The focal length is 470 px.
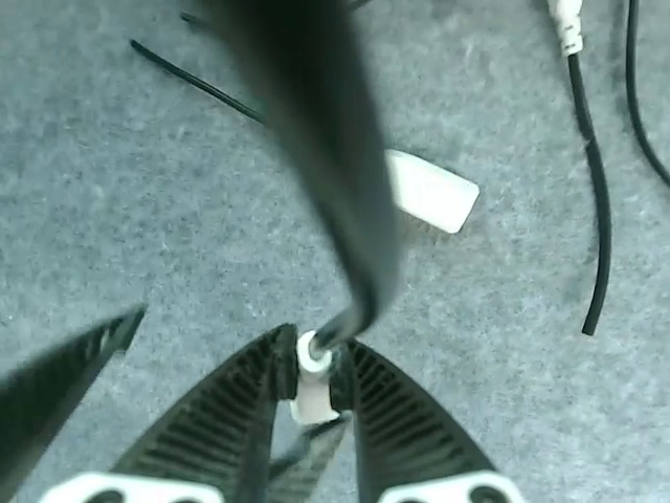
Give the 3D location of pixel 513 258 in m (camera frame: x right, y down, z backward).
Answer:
(0.081, 0.003, -0.231)

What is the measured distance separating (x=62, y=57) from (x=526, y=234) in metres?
0.25

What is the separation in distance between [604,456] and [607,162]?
5.84 inches

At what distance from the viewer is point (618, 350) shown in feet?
0.76

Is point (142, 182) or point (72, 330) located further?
point (72, 330)

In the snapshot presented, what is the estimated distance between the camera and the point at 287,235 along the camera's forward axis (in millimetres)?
244

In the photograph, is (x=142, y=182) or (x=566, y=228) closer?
(x=566, y=228)

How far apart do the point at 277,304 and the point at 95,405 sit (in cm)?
12.8

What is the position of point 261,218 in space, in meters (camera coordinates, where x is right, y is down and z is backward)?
(-0.044, -0.017, -0.244)

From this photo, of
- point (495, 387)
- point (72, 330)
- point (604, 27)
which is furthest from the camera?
point (72, 330)

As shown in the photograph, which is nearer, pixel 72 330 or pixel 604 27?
pixel 604 27

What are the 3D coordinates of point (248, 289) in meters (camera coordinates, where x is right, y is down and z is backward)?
(-0.053, 0.020, -0.252)

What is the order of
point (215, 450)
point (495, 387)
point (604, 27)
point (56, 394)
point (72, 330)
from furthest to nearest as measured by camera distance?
point (72, 330) > point (495, 387) > point (604, 27) > point (56, 394) > point (215, 450)

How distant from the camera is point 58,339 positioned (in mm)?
272

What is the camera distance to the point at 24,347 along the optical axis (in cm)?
27.7

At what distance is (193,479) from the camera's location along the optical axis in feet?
0.25

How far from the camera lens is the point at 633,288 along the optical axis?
22.6cm

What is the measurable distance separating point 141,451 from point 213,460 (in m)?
0.01

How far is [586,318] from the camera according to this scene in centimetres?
21.9

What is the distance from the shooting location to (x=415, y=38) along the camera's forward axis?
0.718 feet

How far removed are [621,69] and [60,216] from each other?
0.29 metres

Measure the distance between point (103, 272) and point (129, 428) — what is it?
0.304 ft

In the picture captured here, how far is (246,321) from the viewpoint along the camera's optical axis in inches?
10.07
